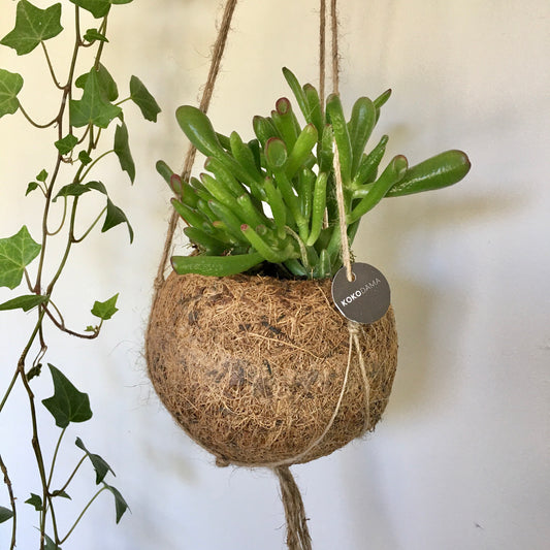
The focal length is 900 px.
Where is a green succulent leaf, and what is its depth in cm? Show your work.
Location: (216, 264)
Edge pixels: (172, 266), (262, 260)
Apparent size = √((262 - 172)² + (266 - 260)²) = 90 px
True size ≈ 4.6 cm
Distance from the camera = focal length × true size / apparent size = 900 × 4.6 / 90 = 46.0 cm
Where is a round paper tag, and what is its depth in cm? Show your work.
Location: (361, 293)
Edge pixels: (340, 269), (383, 316)
Apparent size = √((383 - 340)² + (316 - 269)²) = 64 px
True size ≈ 3.2 cm
Distance from the camera = focal length × true size / apparent size = 900 × 3.2 / 64 = 45.0 cm
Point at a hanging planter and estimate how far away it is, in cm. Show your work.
Location: (280, 283)
Edge pixels: (243, 462), (314, 88)
Apparent size = √((314 - 243)² + (462 - 88)²) = 381 px
True size ≈ 20.0 cm
Distance from the camera = focal length × true size / apparent size = 900 × 20.0 / 381 = 47.2 cm
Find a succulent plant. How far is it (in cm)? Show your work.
Location: (290, 186)
Edge pixels: (182, 217), (460, 152)
Apparent size = √((460 - 182)² + (217 - 152)²) = 285 px
True size ≈ 15.3 cm
Distance from the camera = focal length × true size / apparent size = 900 × 15.3 / 285 = 48.3 cm
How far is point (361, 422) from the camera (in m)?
0.486
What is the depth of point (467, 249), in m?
0.614
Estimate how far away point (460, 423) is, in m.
0.630
